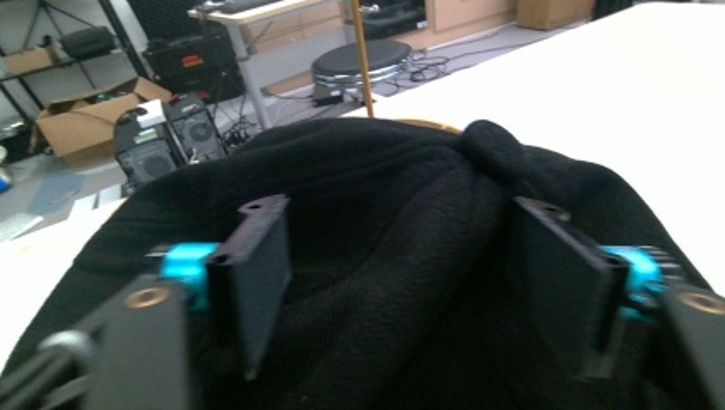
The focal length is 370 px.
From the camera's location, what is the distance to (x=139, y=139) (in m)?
1.25

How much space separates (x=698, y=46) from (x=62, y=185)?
2.43 meters

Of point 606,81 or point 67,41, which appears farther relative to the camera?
point 67,41

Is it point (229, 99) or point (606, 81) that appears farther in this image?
point (229, 99)

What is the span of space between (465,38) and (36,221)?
2.86 metres

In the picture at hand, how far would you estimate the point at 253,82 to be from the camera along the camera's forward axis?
1.65 m

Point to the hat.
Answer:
[402, 222]

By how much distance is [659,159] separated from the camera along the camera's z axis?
10.17 inches

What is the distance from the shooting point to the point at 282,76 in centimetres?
175.7

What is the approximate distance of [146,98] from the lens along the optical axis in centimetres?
204.0

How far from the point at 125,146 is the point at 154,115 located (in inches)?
6.85

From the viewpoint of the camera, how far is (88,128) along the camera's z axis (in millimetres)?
1937

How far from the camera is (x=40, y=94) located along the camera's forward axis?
2.30 m

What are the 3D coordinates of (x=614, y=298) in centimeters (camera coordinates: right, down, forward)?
(4.6, 1.7, 6.8)

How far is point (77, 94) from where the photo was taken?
7.107 ft

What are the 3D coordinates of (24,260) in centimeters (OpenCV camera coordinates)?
(-29.1, 4.8, 31.7)

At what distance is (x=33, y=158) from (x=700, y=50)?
119.65 inches
